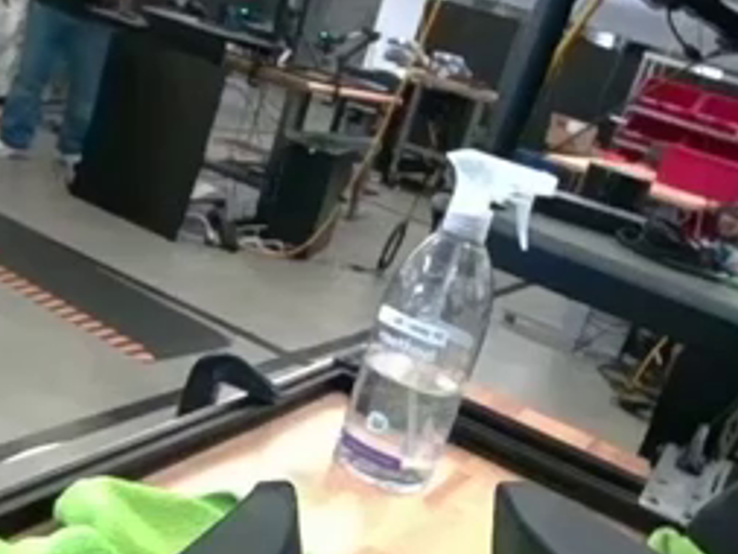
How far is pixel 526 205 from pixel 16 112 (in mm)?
4342

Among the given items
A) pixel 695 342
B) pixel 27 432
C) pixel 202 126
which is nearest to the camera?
pixel 695 342

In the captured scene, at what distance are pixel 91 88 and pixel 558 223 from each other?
146.30 inches

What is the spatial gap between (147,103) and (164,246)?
2.143 ft

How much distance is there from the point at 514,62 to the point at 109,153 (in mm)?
3422

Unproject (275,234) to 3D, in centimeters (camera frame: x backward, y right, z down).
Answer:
(-473.1, -47.4, -20.3)

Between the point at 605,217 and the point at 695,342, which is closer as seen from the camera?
the point at 695,342

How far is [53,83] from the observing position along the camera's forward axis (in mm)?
4648

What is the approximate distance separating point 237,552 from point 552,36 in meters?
1.188

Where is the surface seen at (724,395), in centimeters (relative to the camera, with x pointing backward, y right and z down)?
(-107.3, 39.6, 13.4)

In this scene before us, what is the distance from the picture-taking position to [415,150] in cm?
574.1

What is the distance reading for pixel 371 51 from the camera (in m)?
5.434

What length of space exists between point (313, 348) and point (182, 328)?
504 millimetres

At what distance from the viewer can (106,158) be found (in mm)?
4347

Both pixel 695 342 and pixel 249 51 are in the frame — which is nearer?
pixel 695 342

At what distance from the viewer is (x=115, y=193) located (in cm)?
435.7

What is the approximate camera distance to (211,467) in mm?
645

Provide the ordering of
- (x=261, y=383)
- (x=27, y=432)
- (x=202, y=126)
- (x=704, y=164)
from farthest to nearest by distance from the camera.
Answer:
(x=704, y=164)
(x=202, y=126)
(x=27, y=432)
(x=261, y=383)

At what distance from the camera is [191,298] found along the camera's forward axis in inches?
141.00

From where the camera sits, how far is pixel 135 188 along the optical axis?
432.1 cm

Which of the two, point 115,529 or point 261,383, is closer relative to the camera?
point 115,529

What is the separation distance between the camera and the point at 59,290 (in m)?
3.272

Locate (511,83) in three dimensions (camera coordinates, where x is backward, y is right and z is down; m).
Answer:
(-1.215, 0.175, -0.239)
